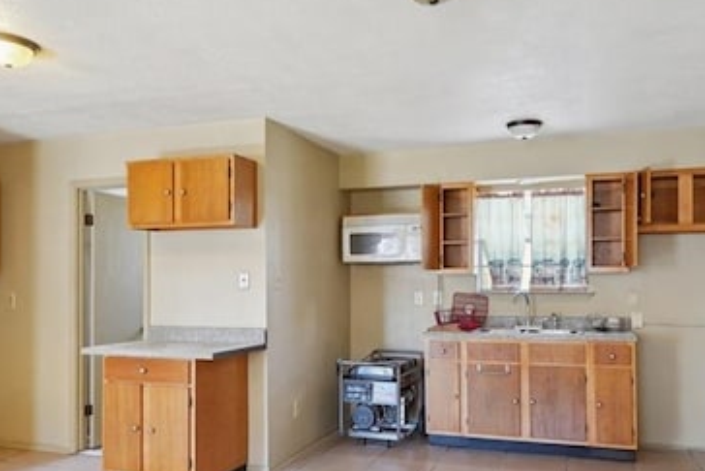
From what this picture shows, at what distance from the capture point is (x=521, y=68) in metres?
3.24

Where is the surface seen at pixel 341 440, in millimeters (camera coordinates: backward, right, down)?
(-5002, -87, 1724)

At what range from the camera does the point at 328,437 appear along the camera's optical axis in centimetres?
497

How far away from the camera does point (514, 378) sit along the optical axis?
4520 mm

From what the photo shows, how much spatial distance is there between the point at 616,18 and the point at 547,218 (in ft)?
8.19

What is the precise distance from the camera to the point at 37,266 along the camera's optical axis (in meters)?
4.91

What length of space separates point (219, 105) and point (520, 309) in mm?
2874

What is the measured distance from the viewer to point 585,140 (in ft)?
15.8

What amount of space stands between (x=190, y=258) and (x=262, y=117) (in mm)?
1145

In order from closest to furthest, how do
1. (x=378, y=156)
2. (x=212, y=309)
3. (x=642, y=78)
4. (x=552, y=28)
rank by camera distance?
(x=552, y=28) → (x=642, y=78) → (x=212, y=309) → (x=378, y=156)

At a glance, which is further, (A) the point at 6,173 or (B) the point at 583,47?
(A) the point at 6,173

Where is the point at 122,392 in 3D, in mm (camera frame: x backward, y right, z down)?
(-3856, -1457, 1003)

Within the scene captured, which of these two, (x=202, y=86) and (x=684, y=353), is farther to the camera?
(x=684, y=353)

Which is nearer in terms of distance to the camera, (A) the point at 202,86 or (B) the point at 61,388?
(A) the point at 202,86

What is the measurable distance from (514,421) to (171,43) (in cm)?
346

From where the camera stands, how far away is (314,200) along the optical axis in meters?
4.99

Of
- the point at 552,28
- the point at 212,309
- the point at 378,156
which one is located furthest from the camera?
the point at 378,156

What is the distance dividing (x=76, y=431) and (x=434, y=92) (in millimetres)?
3699

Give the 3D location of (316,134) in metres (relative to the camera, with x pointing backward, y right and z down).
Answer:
(-4.75, -0.27, -0.76)

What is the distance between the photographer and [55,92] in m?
3.71

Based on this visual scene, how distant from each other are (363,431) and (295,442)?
25.8 inches

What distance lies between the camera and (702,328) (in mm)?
4589

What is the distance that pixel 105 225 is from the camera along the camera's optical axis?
5205 mm
